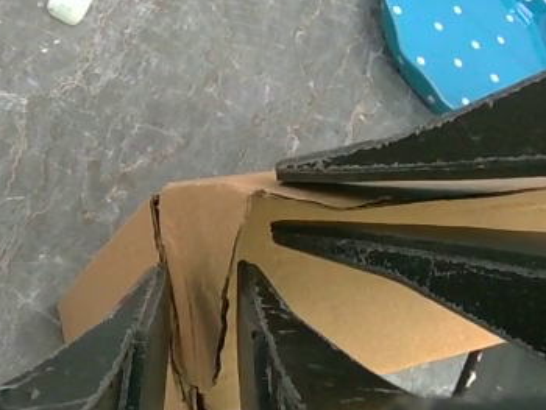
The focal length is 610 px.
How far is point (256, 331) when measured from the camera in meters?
0.112

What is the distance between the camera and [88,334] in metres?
0.098

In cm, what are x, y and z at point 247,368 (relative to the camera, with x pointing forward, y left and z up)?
(12.7, 0.6, -3.4)

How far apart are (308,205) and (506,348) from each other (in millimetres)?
347

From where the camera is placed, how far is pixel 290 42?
0.458m

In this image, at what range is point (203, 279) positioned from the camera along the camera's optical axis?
0.486ft

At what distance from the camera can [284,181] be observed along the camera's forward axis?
14.5 centimetres

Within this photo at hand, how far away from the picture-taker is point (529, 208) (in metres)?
0.173

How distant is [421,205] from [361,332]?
4.7cm

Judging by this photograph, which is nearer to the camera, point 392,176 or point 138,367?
point 138,367

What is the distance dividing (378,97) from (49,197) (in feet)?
0.857

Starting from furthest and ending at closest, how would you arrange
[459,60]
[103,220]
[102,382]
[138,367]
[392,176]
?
[459,60] → [103,220] → [392,176] → [138,367] → [102,382]

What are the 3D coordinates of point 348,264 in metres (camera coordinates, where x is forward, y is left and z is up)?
(0.132, -0.016, -0.012)

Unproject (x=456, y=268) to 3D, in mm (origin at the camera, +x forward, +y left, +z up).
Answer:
(109, -31, -11)

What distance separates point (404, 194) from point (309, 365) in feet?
0.219

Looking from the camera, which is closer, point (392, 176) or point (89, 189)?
point (392, 176)

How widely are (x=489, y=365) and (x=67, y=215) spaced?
0.295 meters

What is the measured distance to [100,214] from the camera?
0.347m

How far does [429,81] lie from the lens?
0.476 m

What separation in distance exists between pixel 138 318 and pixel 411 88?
1.399ft

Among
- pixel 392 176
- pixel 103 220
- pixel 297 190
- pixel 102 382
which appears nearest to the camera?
pixel 102 382

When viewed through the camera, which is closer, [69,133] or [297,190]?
[297,190]

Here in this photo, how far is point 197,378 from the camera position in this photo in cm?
15.1
